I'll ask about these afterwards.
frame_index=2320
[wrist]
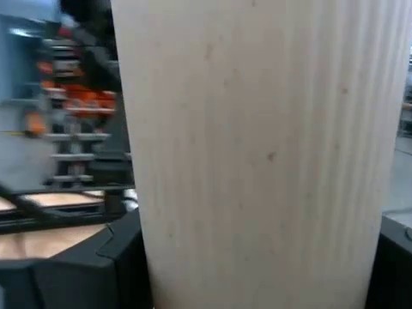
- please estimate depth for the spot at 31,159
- 122.7 inches
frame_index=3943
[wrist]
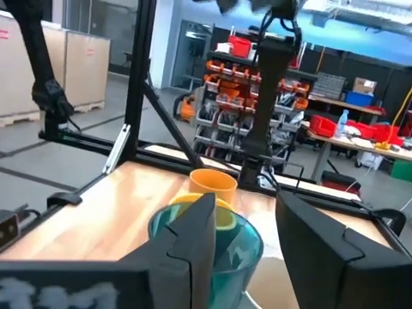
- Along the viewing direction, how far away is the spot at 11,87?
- 116.1 inches
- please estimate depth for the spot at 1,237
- 16.0 inches
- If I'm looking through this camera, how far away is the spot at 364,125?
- 99.1 inches
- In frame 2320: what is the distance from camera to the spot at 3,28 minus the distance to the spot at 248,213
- 162.2 inches
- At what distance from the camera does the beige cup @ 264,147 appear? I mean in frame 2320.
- 1.9 inches
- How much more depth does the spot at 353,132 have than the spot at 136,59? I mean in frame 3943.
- 68.0 inches
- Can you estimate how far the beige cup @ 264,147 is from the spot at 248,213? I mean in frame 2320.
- 0.5 inches
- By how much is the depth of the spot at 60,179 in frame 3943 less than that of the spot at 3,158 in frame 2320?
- 32.7 inches
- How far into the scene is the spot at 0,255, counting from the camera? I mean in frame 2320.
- 19.9 inches
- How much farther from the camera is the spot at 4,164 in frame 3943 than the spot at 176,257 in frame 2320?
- 89.1 inches
